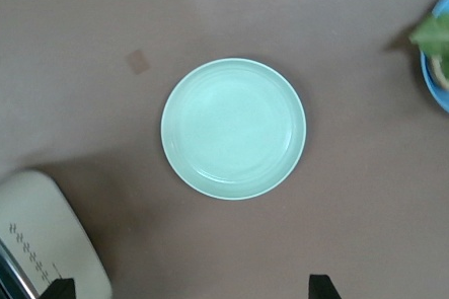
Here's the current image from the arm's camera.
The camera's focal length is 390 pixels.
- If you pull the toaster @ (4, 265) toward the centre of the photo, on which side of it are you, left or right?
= right
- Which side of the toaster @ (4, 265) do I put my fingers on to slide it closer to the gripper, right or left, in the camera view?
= left
